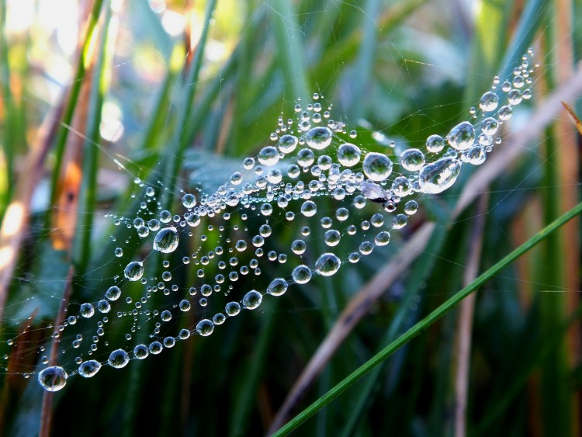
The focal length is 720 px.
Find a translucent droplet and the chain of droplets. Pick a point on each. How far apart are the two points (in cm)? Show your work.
Translucent droplet: at (439, 175), depth ≈ 6.6 cm
Chain of droplets: at (286, 189), depth ≈ 7.1 cm
Offset across the image ≈ 1.4 cm
Depth offset = 7.1 - 6.6 = 0.5 cm
Straight-line distance = sqrt(offset across the image^2 + depth offset^2) = sqrt(1.4^2 + 0.5^2) = 1.5 cm
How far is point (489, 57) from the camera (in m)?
0.084
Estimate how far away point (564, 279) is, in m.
0.075
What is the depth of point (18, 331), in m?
0.067
